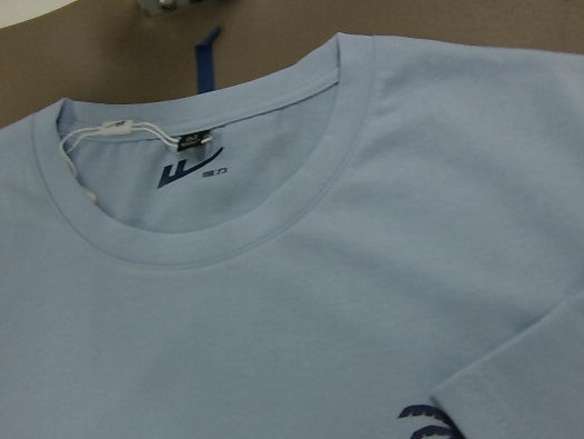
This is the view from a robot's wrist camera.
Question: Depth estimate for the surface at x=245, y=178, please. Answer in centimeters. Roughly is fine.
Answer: 25 cm.

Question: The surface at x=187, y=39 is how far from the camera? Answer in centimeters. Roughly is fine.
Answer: 29 cm.

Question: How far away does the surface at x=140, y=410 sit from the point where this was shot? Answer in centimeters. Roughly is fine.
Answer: 22 cm.

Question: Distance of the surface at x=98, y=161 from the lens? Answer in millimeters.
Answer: 279 mm.

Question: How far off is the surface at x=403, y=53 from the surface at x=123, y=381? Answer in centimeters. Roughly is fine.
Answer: 21 cm.

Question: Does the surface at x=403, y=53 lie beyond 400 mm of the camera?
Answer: Nope.

